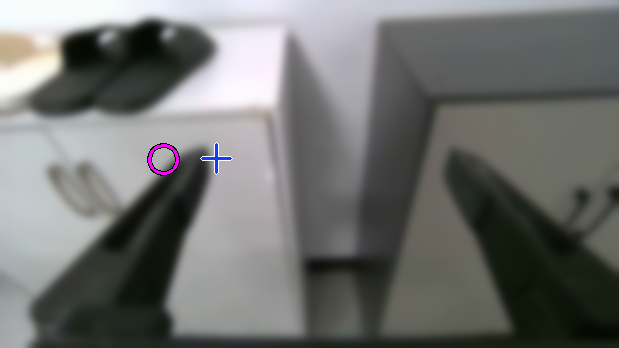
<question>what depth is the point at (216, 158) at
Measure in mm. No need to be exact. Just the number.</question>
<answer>454</answer>
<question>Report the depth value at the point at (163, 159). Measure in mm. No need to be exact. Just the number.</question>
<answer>452</answer>
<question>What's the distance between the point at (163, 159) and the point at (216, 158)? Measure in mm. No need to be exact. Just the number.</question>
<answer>75</answer>
